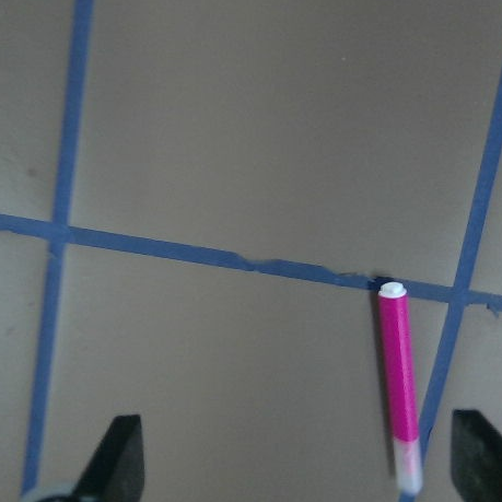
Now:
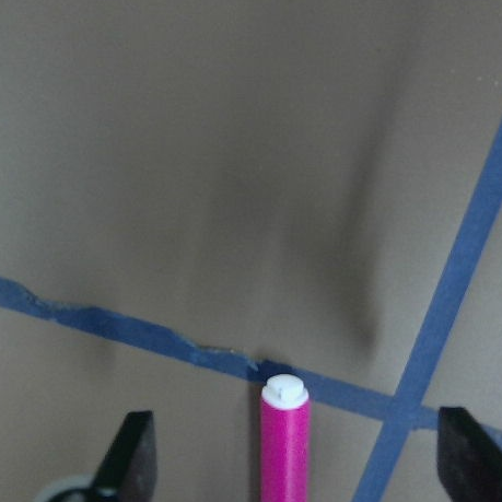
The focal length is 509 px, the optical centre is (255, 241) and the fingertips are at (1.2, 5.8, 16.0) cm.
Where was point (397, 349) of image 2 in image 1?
[451, 259]
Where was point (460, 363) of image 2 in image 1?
[488, 262]
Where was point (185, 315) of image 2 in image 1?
[329, 257]
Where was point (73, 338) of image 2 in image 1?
[268, 280]
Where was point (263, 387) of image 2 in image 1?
[378, 292]
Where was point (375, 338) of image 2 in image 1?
[437, 254]
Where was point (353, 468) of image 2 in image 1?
[435, 335]
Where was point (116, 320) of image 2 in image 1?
[291, 266]
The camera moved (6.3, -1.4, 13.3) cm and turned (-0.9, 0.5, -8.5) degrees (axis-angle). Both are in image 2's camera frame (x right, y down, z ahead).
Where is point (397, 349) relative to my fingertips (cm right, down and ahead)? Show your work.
In image 1: (451, 259)
Lens distortion: small
With the camera's turn undone = (451, 259) rotated by (0.9, -0.5, 8.5) degrees = (442, 279)
Parallax in y = 279 - 349 = -70 px
Pixels from centre = 279 - 241 = 38 px
Depth = (focal length * move down - pixels from centre * move ahead) / parallax = (509 * (-1.4) - 38 * 13.3) / (-70) = (-712.6 - 505.4) / (-70) = -1218 / (-70) = 17.4 cm
Right of the camera = (x - centre x) * depth / focal length = (397 - 255) * 17.4 / 509 = 4.9 cm
Down from the camera = (y - centre y) * depth / focal length = (349 - 241) * 17.4 / 509 = 3.7 cm
Offset = (right, down, depth) - fingertips = (4.9, 3.7, 17.4) - (1.2, 5.8, 16.0) = (3.7, -2.1, 1.4) cm
Would the fingertips close on that exact spot? no
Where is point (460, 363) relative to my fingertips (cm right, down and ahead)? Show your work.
In image 1: (488, 262)
Lens distortion: small
With the camera's turn undone = (488, 262) rotated by (0.9, -0.5, 8.5) degrees = (477, 288)
Parallax in y = 288 - 363 = -75 px
Pixels from centre = 288 - 241 = 47 px
Depth = (focal length * move down - pixels from centre * move ahead) / parallax = (509 * (-1.4) - 47 * 13.3) / (-75) = (-712.6 - 625.1) / (-75) = -1337.7 / (-75) = 17.8 cm
Right of the camera = (x - centre x) * depth / focal length = (460 - 255) * 17.8 / 509 = 7.2 cm
Down from the camera = (y - centre y) * depth / focal length = (363 - 241) * 17.8 / 509 = 4.3 cm
Offset = (right, down, depth) - fingertips = (7.2, 4.3, 17.8) - (1.2, 5.8, 16.0) = (6.0, -1.5, 1.8) cm
Would the fingertips close on that exact spot? no
